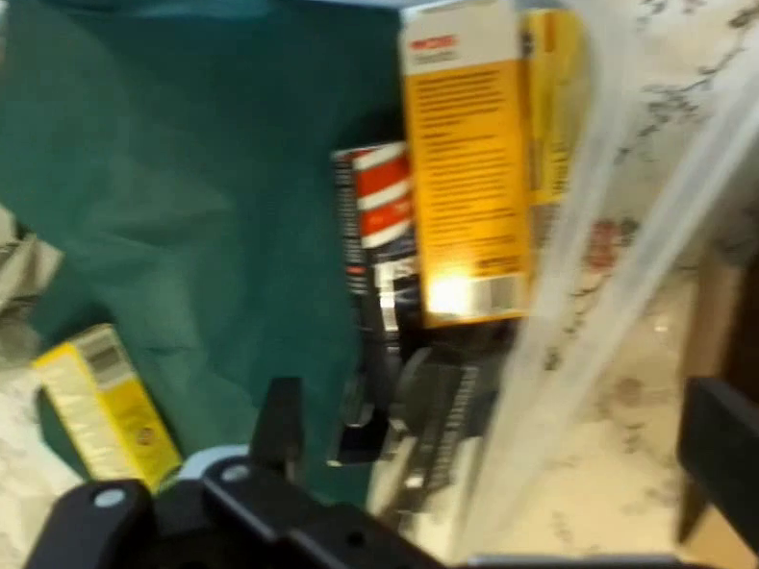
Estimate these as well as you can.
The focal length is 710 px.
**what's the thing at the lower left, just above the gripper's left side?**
It's a small yellow box with a barcode on one end.

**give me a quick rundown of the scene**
The camera looks down on several packaged items lying on and around a dark green sheet or bag. Pale patterned fabric shows on the right, with translucent strips running across it. Black gripper parts are visible along the bottom, and the image is a bit blurry.

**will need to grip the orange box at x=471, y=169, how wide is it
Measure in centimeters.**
5.1 cm

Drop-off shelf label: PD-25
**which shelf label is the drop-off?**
PD-25

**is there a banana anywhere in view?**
No, no banana.

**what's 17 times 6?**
102

